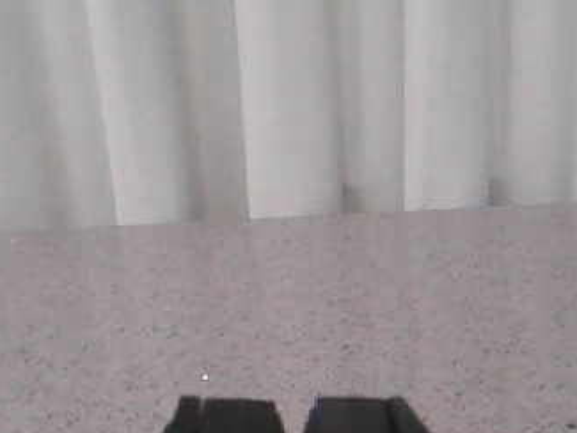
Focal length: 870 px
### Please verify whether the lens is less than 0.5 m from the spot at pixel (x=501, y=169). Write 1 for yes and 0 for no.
0

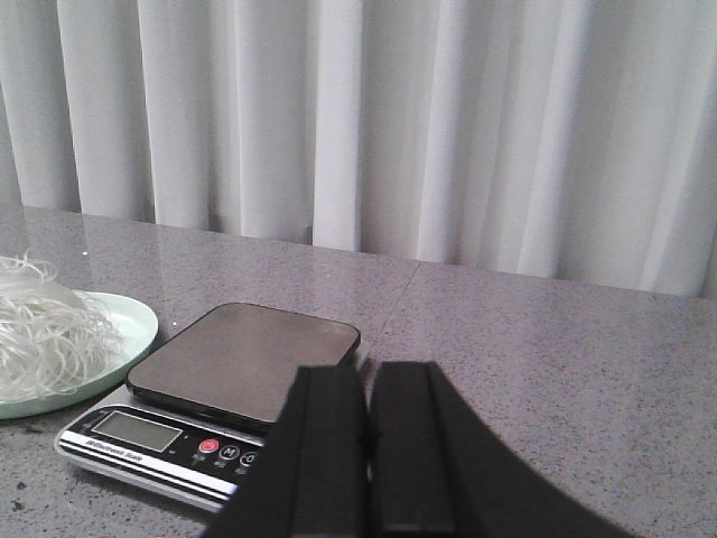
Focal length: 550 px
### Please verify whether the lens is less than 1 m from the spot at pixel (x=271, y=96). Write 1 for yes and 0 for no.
1

